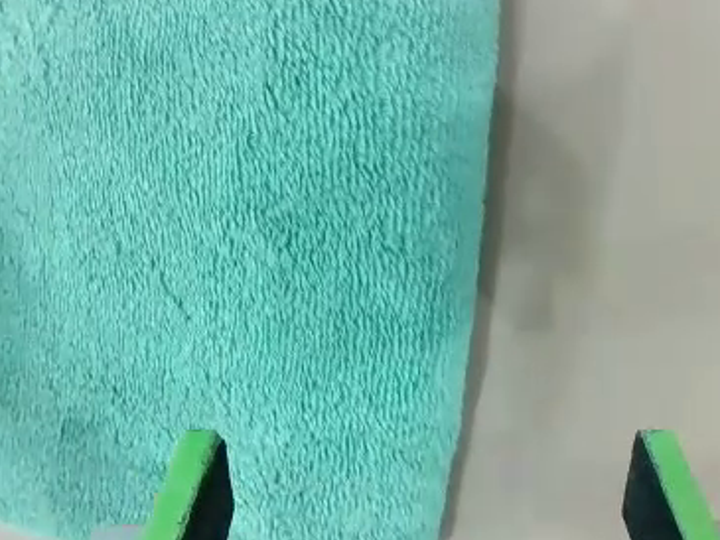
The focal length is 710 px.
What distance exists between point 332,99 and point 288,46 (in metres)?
0.01

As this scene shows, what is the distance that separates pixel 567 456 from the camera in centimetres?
18.9

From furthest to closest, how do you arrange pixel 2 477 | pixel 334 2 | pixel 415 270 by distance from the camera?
pixel 2 477
pixel 415 270
pixel 334 2

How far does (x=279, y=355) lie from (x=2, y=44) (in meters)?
0.11

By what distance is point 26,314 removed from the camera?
198mm

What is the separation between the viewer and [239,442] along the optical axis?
187 millimetres

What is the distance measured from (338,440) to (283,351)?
0.03 m

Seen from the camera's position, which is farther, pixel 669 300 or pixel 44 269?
pixel 44 269

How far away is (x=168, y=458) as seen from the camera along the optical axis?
7.72 inches

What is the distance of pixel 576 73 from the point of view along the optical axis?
15.6 cm

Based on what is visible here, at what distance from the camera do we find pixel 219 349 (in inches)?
7.12

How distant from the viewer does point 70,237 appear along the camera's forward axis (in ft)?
0.60

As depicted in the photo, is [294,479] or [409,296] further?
[294,479]

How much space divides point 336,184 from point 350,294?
0.03 metres

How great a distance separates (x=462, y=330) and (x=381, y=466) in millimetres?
43

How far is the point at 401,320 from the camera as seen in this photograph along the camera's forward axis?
165mm

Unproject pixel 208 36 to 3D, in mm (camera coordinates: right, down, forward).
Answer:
(-34, -51, 148)

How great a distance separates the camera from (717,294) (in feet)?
0.54

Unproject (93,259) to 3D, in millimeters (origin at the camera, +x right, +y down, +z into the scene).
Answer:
(-72, -3, 184)

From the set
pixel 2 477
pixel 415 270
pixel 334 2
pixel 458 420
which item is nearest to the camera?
pixel 334 2

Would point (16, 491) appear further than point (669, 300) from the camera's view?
Yes

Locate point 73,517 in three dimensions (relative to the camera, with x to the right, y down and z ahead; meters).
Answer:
(-0.089, 0.076, 0.201)

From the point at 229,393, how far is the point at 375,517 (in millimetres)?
51
